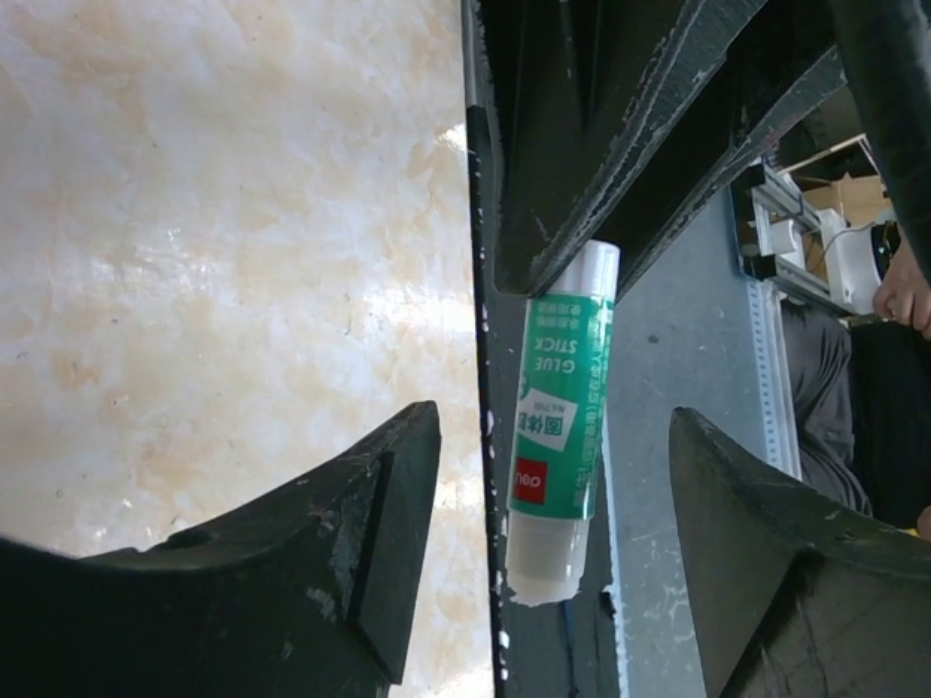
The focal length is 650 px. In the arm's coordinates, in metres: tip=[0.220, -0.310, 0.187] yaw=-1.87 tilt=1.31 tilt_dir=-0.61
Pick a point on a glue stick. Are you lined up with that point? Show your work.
Glue stick: at (568, 314)
Spot straight below the gripper: (549, 424)
Gap right in the image ≈ -0.013 m, ignoring height (the point only appears right of the landing spot because of the viewpoint)
Gap up in the image ≈ 0.020 m
Image right, in the arm's axes = (cos(yaw), sin(yaw)) = (cos(-1.87), sin(-1.87)) = (-0.295, -0.956)
Image up, in the arm's axes = (-sin(yaw), cos(yaw)) = (0.956, -0.295)
Move = gap right × image right + gap up × image up = -0.013 × (-0.295, -0.956) + 0.020 × (0.956, -0.295) = (0.023, 0.007) m
Goal = tip + move = (0.220, -0.310) + (0.023, 0.007) = (0.243, -0.303) m
Distance to move = √(0.023² + 0.007²) = 0.024 m
Lined up (within 0.02 m)? 0.024 ≥ 0.02, so no
